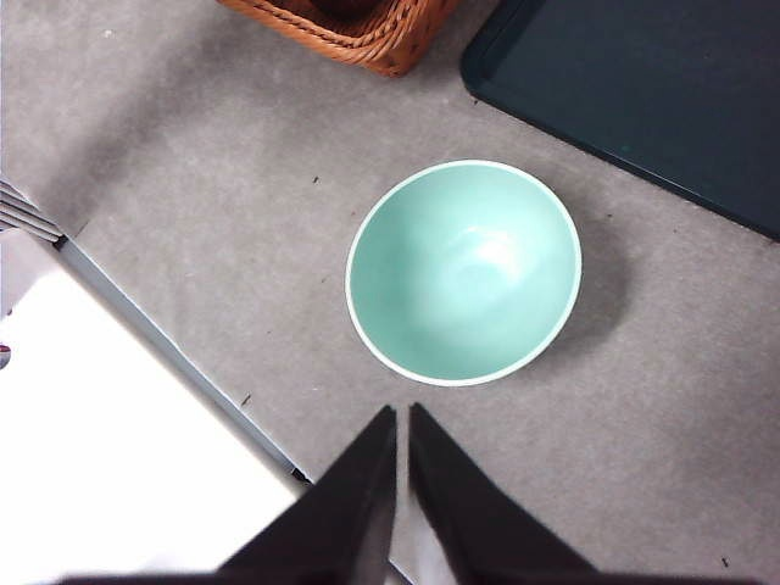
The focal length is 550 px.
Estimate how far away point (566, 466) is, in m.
0.284
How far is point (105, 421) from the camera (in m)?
0.389
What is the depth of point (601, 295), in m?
0.304
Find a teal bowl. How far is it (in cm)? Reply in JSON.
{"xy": [463, 271], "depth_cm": 33.2}
